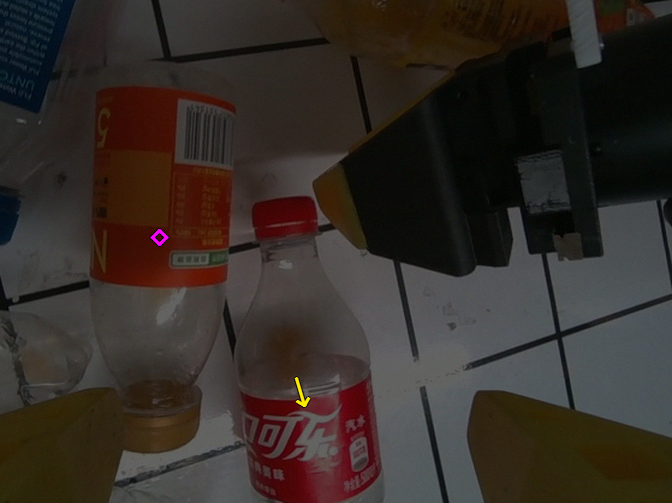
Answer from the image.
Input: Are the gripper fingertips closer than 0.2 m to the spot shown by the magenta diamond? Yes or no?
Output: yes
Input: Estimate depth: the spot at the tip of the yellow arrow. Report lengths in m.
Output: The spot at the tip of the yellow arrow sits about 0.193 m away.
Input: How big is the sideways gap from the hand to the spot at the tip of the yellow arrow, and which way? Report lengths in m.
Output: Close to 0.005 m to the right.
